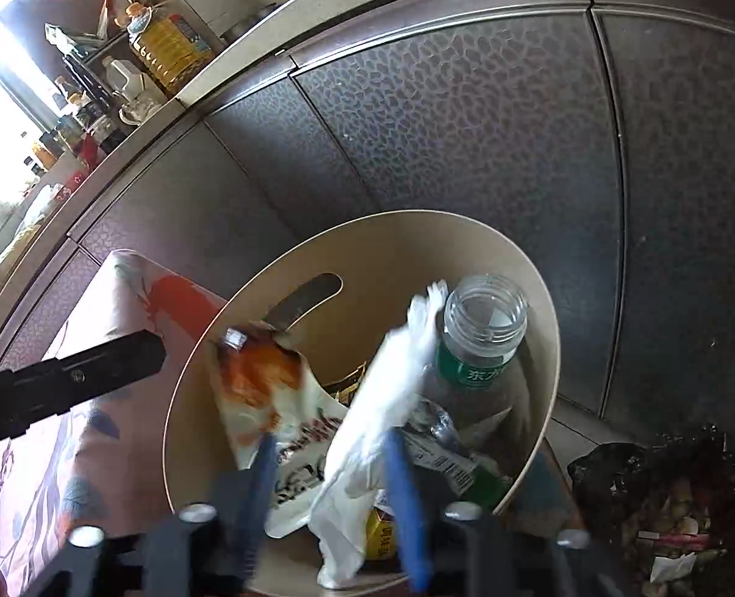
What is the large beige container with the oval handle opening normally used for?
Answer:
It is normally used for holding rubbish.
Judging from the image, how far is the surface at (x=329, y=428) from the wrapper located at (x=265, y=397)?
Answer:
4.1 cm
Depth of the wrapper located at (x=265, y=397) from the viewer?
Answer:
19.9 cm
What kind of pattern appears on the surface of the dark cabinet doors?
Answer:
An irregular, pebble-like pattern
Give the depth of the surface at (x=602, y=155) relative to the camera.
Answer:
25.7 cm
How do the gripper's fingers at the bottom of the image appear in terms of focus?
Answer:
Blurry
